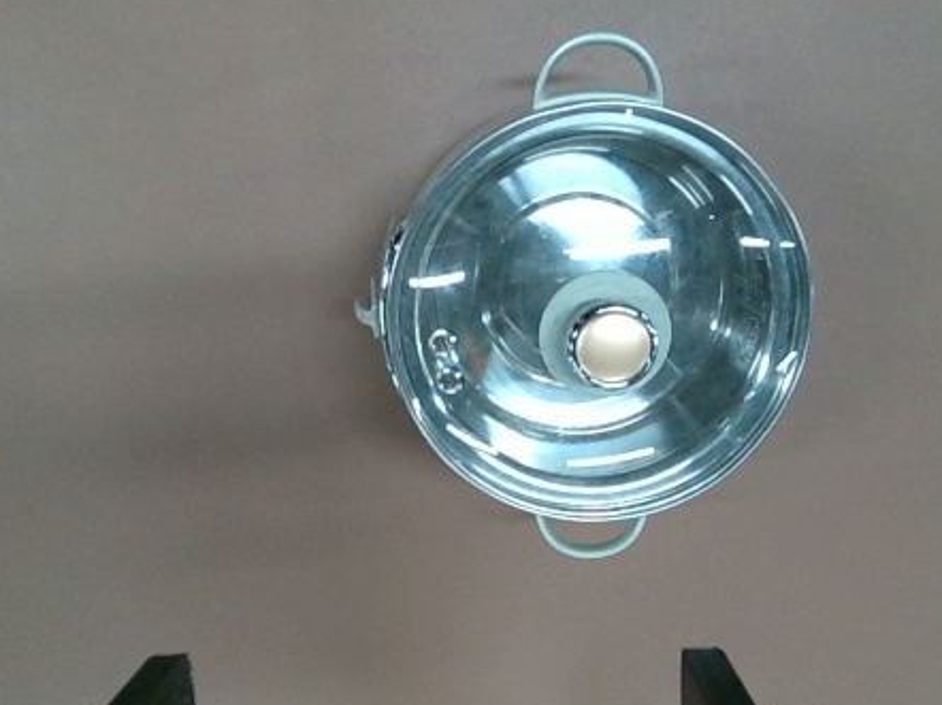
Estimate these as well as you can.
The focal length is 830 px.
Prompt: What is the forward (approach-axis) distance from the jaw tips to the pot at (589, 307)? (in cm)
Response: About 25.9 centimetres

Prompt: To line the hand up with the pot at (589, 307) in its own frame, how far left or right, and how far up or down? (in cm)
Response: Right: 6.1 centimetres; up: 5.9 centimetres

